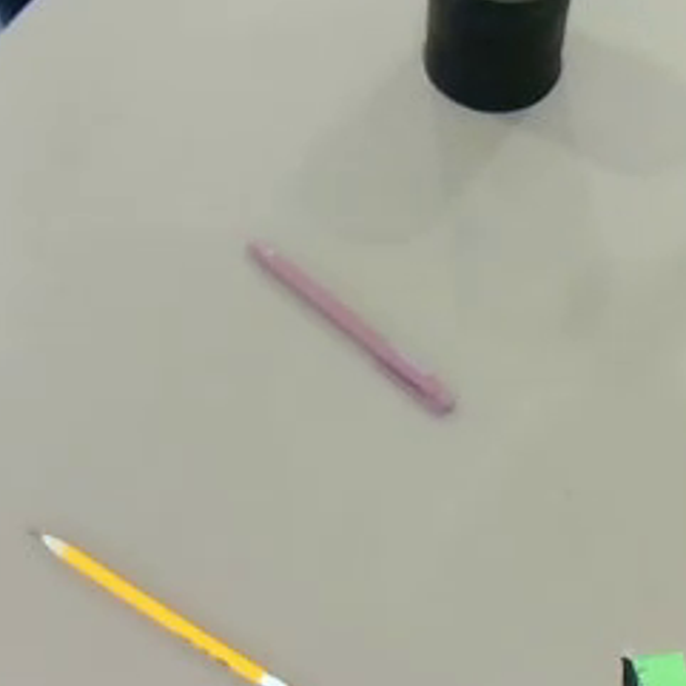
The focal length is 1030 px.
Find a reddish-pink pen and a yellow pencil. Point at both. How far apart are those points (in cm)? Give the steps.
Reddish-pink pen: pixel (308, 291), depth ≈ 54.4 cm
Yellow pencil: pixel (69, 553), depth ≈ 50.8 cm
Difference in the image plane ≈ 18.1 cm
Depth difference = 54.4 - 50.8 = 3.6 cm
Straight-line distance = sqrt(difference in the image plane^2 + depth difference^2) = sqrt(18.1^2 + 3.6^2) = 18.5 cm
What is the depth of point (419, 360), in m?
0.530
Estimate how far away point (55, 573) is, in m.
0.510
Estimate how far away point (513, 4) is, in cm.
48.1
